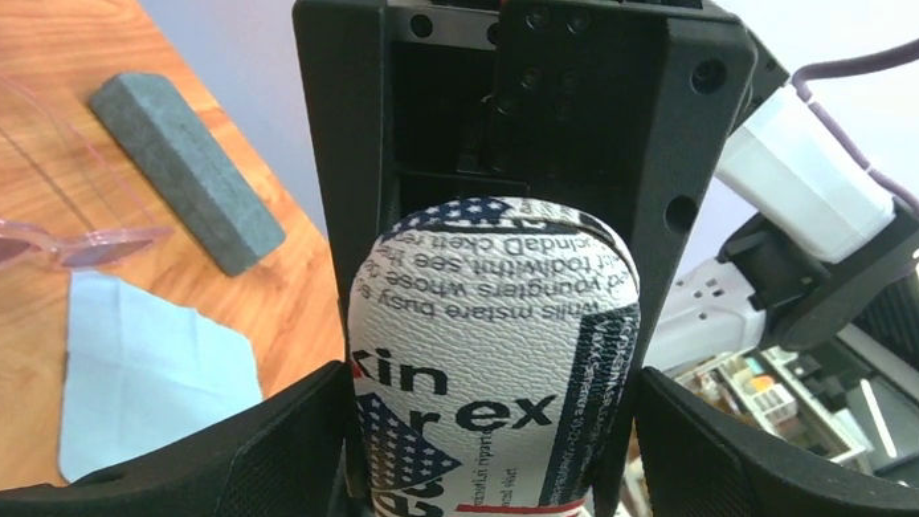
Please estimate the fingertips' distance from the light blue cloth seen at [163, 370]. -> Estimated at 27.6 cm.
